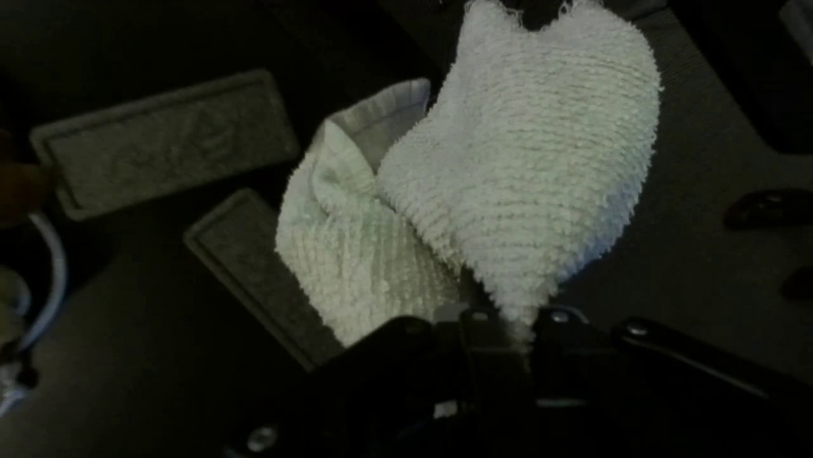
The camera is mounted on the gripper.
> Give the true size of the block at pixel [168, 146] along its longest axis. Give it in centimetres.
12.9 cm.
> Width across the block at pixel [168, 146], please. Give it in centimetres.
5.5 cm.
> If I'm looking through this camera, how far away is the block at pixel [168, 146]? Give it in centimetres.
26.8 cm.
